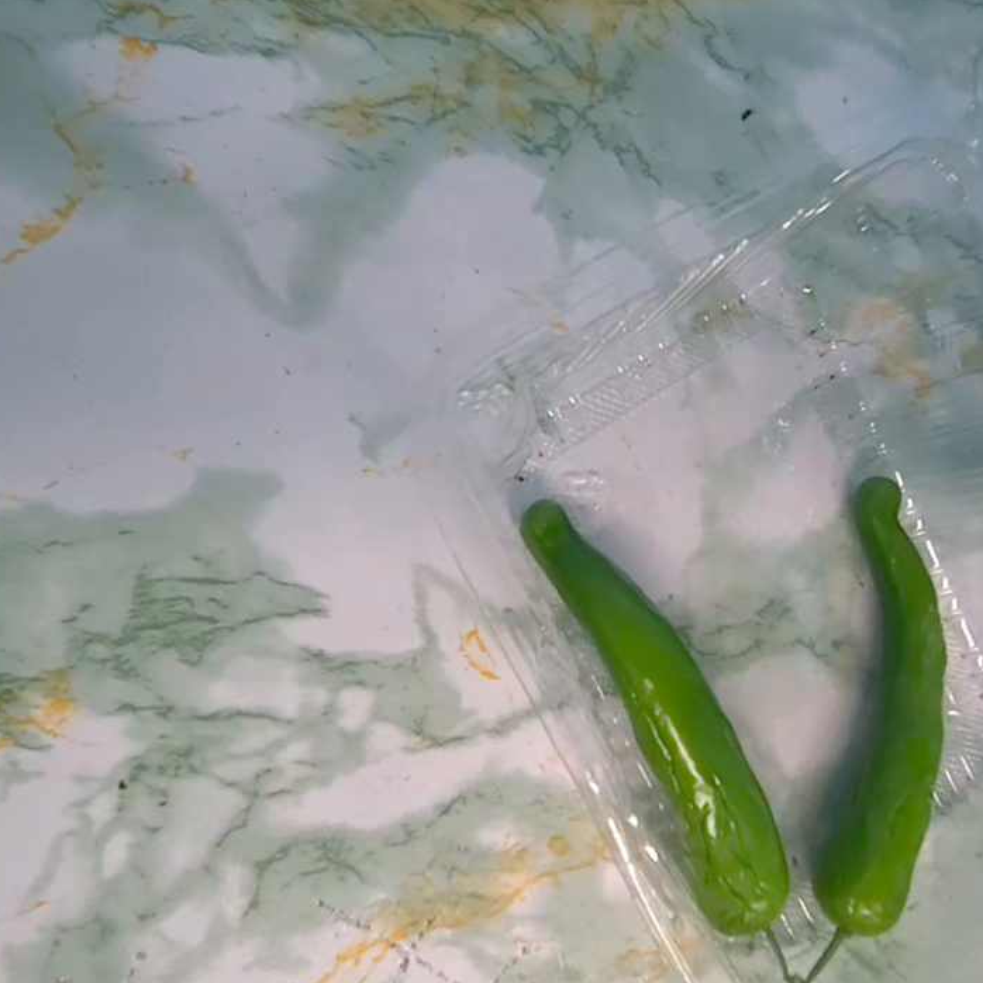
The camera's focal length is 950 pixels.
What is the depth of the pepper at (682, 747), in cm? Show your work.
Real span ≈ 9.2 cm
Edge pixels: (582, 537), (768, 926)
Apparent span = √((768 − 582)² + (926 − 537)²) = 431 px
Depth = focal length × real span ÷ apparent span = 950 × 9.2 ÷ 431 = 20.3 cm
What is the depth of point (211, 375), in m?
0.195
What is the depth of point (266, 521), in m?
0.198
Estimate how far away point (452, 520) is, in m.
0.211
